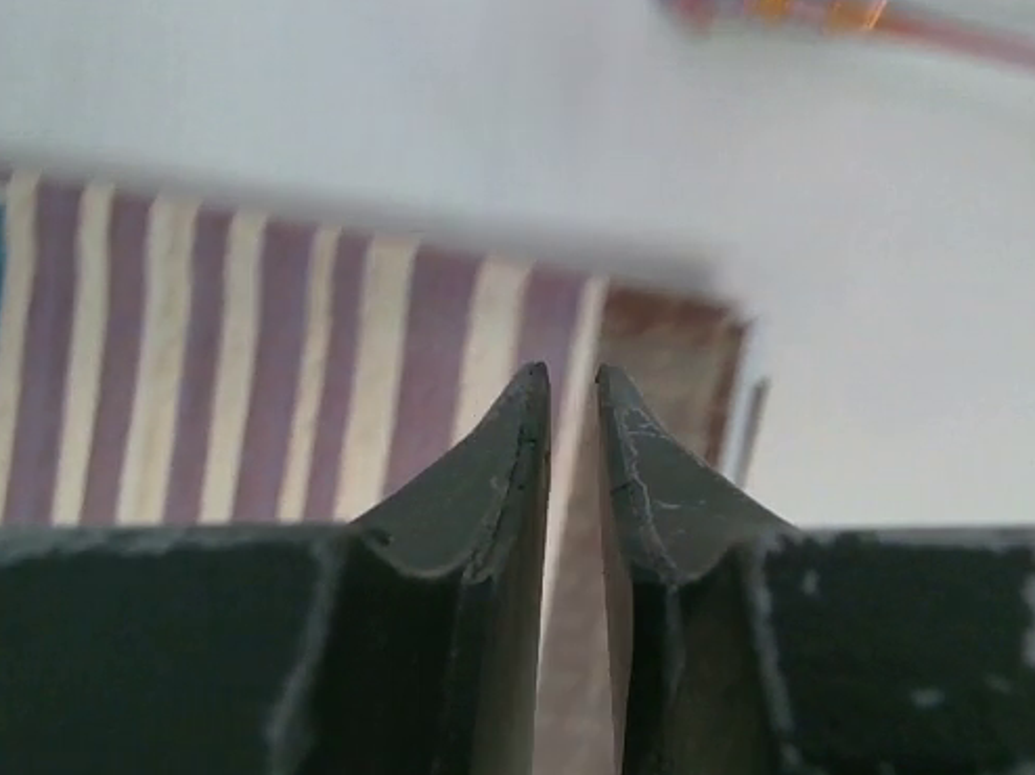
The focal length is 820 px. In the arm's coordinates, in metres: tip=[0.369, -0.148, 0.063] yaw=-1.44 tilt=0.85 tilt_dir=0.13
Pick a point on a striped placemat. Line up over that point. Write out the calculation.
Striped placemat: pixel (221, 346)
Going straight down, the gripper lands at: (572, 356)
Error right in the picture ≈ -0.085 m
Error up in the picture ≈ 0.003 m
Picture right, in the arm's axes = (cos(yaw), sin(yaw)) = (cos(-1.44), sin(-1.44)) = (0.130, -0.991)
Picture up, in the arm's axes = (-sin(yaw), cos(yaw)) = (0.991, 0.130)
Move = error right × picture right + error up × picture up = -0.085 × (0.130, -0.991) + 0.003 × (0.991, 0.130) = (-0.008, 0.085) m
New position = tip + move = (0.369, -0.148) + (-0.008, 0.085) = (0.361, -0.063) m
Distance to move = √((-0.008)² + 0.085²) = 0.085 m
Lined up before the move (within 0.02 m)? 0.085 ≥ 0.02, so no
